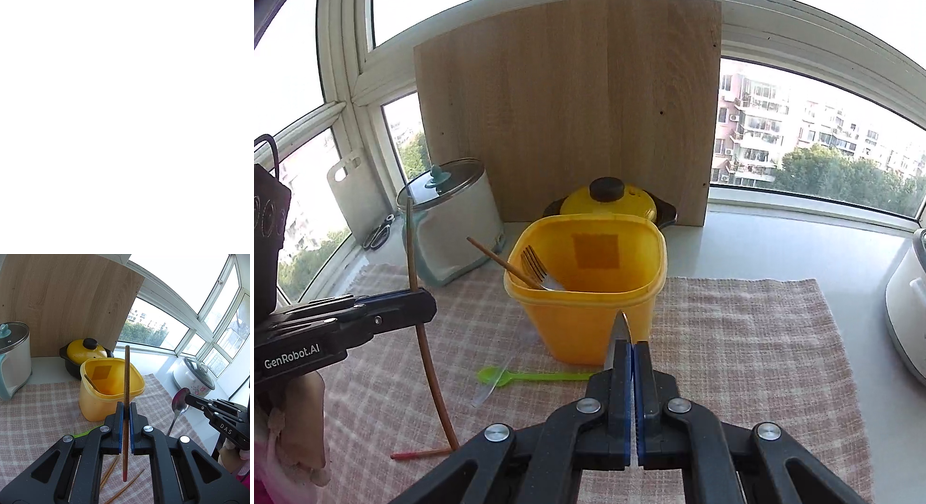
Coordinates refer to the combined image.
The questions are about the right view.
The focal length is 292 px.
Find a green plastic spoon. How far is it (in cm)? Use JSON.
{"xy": [529, 376], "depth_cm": 31.6}
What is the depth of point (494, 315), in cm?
38.7
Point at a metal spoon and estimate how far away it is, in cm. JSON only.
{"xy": [621, 330], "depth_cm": 14.0}
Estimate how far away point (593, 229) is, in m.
0.317
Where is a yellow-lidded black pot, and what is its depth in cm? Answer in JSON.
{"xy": [611, 205], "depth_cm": 39.8}
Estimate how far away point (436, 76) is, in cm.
36.4
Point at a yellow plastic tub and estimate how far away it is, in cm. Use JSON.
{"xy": [591, 302], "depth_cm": 22.7}
